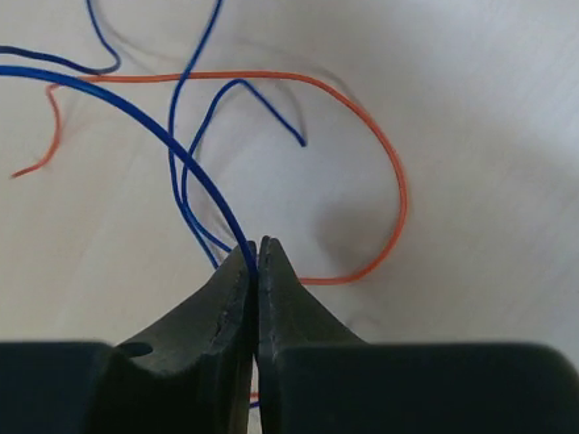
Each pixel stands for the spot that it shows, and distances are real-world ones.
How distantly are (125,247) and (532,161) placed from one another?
0.512ft

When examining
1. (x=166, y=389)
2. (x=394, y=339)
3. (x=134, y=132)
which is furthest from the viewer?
(x=134, y=132)

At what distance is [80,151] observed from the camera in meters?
0.217

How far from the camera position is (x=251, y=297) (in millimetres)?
104

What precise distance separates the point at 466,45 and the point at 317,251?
8.3 cm

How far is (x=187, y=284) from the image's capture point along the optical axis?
20.7 cm

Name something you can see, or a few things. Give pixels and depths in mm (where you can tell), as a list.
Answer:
- blue cable (105, 92)
- orange cable (395, 159)
- table (512, 23): 150 mm

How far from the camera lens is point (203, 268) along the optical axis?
0.203 metres

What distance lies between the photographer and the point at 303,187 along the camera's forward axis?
0.182 m

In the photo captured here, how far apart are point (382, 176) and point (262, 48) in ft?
0.202

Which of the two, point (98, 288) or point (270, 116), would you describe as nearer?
point (270, 116)

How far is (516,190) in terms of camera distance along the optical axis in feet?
0.514

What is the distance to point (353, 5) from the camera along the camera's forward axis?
0.166m

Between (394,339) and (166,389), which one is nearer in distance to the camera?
(166,389)

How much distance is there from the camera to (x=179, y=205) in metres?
0.202

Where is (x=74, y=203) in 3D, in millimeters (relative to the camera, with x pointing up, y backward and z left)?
(6, -223, 93)

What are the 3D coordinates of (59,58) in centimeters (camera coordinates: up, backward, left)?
(6.7, -21.3, 9.7)

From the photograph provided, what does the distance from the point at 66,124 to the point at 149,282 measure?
77 mm
